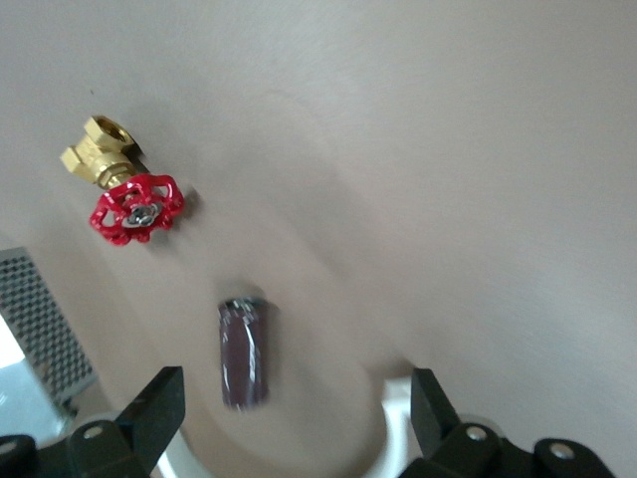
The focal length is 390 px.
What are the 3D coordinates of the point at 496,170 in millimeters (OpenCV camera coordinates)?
(95, -39, 208)

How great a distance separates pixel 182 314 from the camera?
254 mm

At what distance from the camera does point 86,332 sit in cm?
26.9

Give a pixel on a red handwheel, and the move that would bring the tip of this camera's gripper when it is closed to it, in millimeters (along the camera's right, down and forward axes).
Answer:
(124,195), offset (-93, -87, 36)

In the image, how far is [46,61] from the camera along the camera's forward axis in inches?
9.45

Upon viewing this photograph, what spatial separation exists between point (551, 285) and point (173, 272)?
0.227 meters

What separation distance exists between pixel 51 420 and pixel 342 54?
28.3 cm

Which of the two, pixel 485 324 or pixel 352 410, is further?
pixel 352 410

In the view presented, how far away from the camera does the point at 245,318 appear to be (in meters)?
0.225

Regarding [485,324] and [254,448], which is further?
[254,448]

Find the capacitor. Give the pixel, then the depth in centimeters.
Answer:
(243, 355), 22.7 centimeters

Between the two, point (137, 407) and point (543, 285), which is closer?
point (137, 407)

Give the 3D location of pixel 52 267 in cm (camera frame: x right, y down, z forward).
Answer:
(-18.7, 1.7, 26.5)

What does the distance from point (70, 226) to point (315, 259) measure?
16.8cm

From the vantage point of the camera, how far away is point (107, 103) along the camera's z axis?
9.38 inches

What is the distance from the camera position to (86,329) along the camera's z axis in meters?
0.268

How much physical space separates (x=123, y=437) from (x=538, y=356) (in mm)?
214

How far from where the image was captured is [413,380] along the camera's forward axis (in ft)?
0.471

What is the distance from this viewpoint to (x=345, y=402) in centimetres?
24.5
